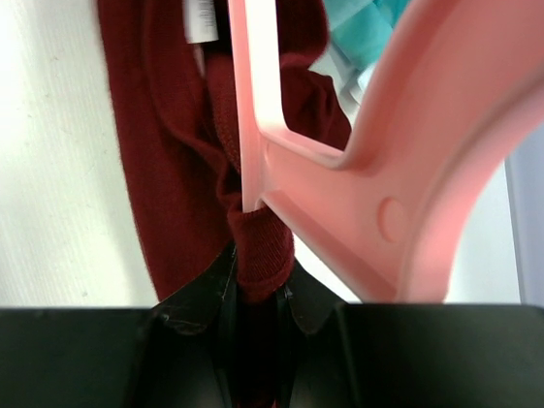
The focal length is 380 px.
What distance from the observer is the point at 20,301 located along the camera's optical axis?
345 mm

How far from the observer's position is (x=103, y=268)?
373mm

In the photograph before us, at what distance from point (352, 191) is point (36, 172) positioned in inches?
14.31

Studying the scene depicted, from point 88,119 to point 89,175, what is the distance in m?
0.05

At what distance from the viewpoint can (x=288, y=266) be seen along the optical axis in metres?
0.11

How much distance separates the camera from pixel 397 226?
55 millimetres

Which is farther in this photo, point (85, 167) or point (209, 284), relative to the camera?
point (85, 167)

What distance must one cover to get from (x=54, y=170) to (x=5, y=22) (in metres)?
0.14

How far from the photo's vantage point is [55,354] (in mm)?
31

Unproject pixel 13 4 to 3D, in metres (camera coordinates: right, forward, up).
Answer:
(-0.232, 0.324, 0.179)

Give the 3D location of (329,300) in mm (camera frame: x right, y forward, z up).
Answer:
(13, 85, -21)

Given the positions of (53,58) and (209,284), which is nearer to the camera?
(209,284)

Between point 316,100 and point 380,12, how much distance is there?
0.460 ft

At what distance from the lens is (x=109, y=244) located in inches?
14.68

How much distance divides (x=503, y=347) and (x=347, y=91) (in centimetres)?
46.1

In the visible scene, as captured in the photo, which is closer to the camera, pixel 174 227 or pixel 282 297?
pixel 282 297

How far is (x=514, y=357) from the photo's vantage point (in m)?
0.03

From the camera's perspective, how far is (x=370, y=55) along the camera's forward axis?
0.43m

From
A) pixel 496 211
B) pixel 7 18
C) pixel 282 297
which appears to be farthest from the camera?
pixel 496 211

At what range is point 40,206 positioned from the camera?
34.6 cm

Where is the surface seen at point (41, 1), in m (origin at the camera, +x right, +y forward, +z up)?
(-0.211, 0.332, 0.186)

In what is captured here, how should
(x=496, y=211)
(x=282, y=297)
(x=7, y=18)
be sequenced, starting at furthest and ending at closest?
(x=496, y=211), (x=7, y=18), (x=282, y=297)

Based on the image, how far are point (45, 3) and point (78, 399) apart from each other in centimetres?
41.2
